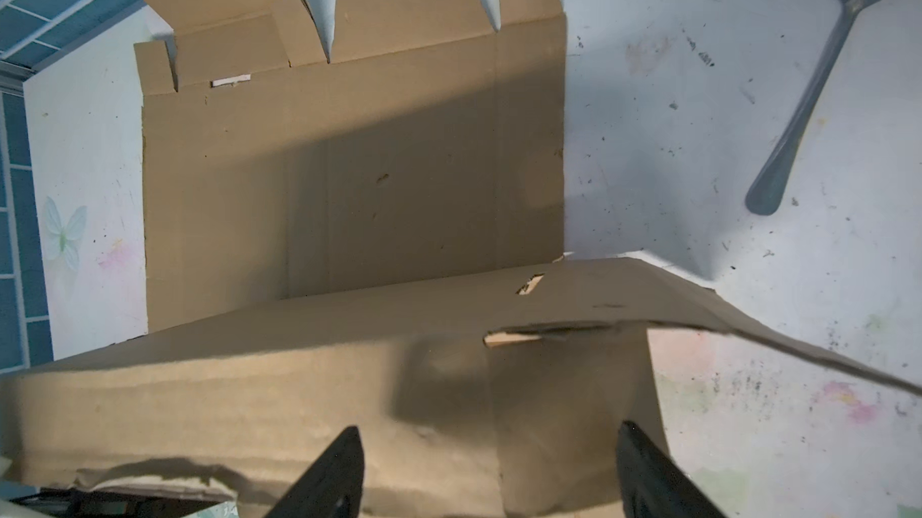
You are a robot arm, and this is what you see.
Q1. Side of the spoon seen at (819, 83) with respect to the end effector: left or right?
A1. Right

Q2. Where along the depth axis is the spoon seen at (819, 83), counting from the camera? Answer in centimetres. No need to be exact.
A2. About 20 cm

Q3. In the end effector's frame, where vertically is the spoon seen at (819, 83) compared with the gripper's line of pointing? Answer in centimetres. No need to be exact.
A3. Up by 8 cm

